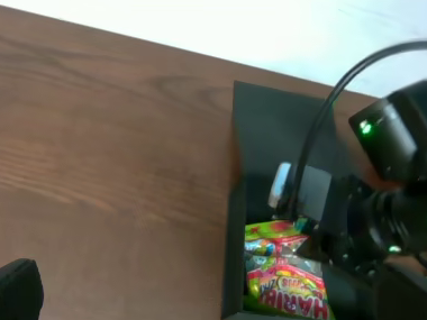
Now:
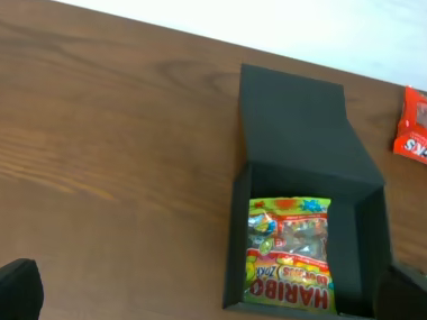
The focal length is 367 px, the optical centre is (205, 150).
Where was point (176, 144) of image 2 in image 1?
[172, 155]
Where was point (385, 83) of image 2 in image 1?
[373, 98]
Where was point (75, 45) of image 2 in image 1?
[74, 60]
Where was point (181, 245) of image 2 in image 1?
[177, 253]
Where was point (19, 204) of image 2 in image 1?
[18, 214]
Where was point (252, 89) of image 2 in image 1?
[245, 103]
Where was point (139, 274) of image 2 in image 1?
[136, 282]
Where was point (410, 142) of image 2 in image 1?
hidden
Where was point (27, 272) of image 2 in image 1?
on the gripper
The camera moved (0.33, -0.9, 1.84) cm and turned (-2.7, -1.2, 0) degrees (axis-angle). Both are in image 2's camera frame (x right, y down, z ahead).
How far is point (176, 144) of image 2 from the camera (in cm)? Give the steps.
In image 1: (172, 155)
Lens distortion: small
Without the rotation = (172, 155) rotated by (2.7, 1.2, 0) degrees = (180, 138)
Disparity in y = 138 - 144 = -6 px, too small to triangulate
Depth: about 56.7 cm
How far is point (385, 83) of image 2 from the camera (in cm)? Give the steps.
In image 1: (373, 98)
Lens distortion: small
Without the rotation = (373, 98) rotated by (2.7, 1.2, 0) degrees = (384, 80)
Disparity in y = 80 - 83 = -3 px, too small to triangulate
Depth: about 72.2 cm
